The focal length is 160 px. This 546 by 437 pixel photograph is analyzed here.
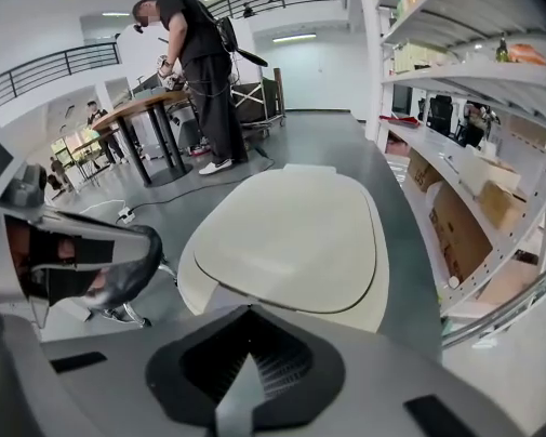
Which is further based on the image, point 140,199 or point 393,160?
point 393,160

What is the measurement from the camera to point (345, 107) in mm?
4003

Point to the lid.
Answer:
(290, 240)

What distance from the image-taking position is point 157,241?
0.44 m

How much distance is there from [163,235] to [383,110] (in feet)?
7.59

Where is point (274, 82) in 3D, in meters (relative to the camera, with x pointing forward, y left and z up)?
(2.102, -0.075, 2.038)

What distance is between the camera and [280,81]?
10.609ft

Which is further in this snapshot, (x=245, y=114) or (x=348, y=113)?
(x=348, y=113)

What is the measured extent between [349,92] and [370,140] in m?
3.26

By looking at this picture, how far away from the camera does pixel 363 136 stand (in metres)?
1.94

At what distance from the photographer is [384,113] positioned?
1.49 meters

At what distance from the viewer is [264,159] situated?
1.48m

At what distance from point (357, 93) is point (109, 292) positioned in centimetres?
559.7

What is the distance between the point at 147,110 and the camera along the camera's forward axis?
117.2 centimetres

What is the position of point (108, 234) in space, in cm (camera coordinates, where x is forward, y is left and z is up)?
(8.9, 12.5, -1.1)

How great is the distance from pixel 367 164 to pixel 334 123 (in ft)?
6.25

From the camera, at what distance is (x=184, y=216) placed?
894 millimetres

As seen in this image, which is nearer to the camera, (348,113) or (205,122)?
(205,122)
